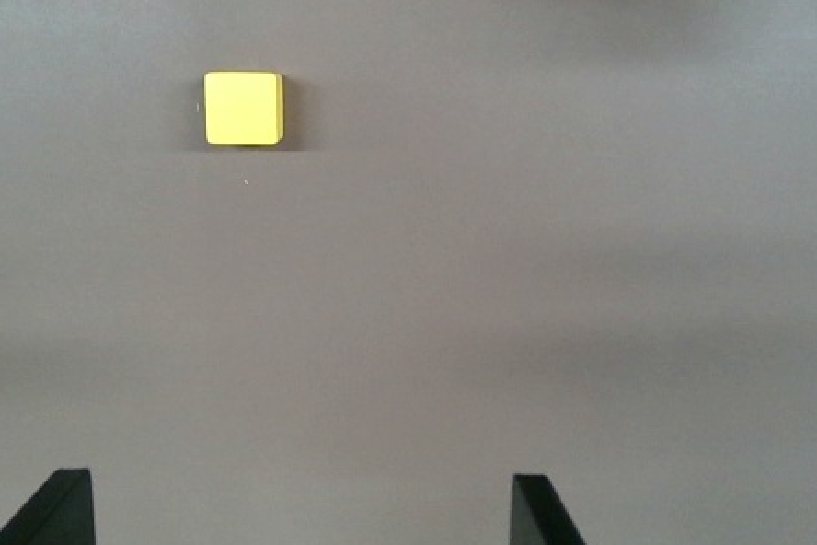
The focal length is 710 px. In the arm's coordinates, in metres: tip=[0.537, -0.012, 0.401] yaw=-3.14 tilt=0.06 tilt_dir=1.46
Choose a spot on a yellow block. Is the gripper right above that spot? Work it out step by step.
Yellow block: at (243, 100)
Going straight down, the gripper lands at: (340, 218)
Error right in the image ≈ -0.065 m
Error up in the image ≈ 0.092 m
Image right, in the arm's axes = (cos(yaw), sin(yaw)) = (cos(-3.14), sin(-3.14)) = (-1.000, -0.002)
Image up, in the arm's axes = (-sin(yaw), cos(yaw)) = (0.002, -1.000)
Move = error right · image right + error up · image up = -0.065 · (-1.000, -0.002) + 0.092 · (0.002, -1.000) = (0.065, -0.092) m
Target = tip + move = (0.537, -0.012) + (0.065, -0.092) = (0.602, -0.104) m
Length of the move = √(0.065² + (-0.092)²) = 0.113 m
Lined up (within 0.02 m)? 0.113 ≥ 0.02, so no
